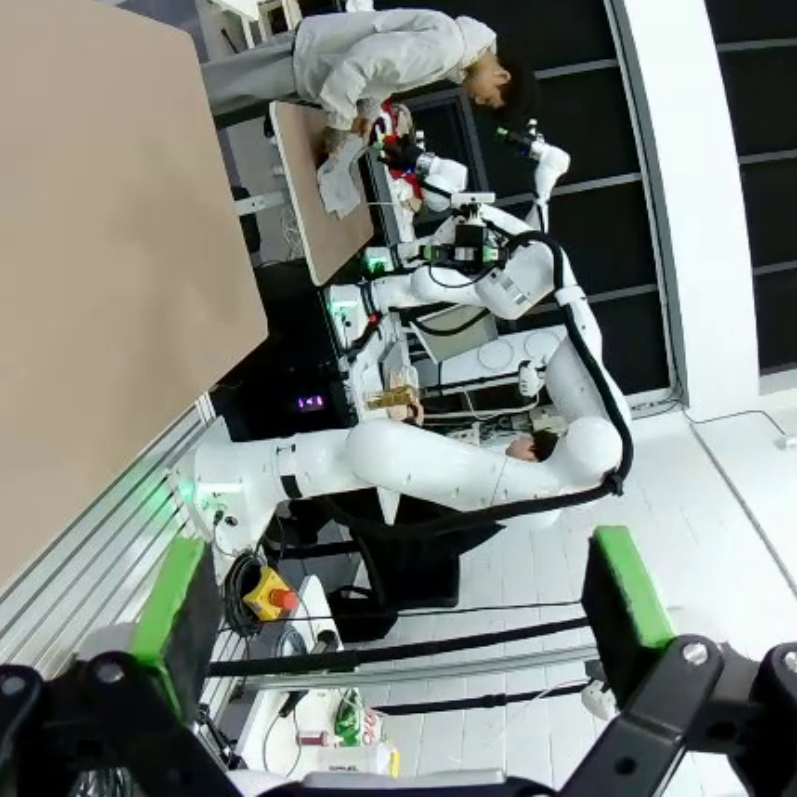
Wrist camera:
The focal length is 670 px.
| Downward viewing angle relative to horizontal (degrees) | 10 degrees |
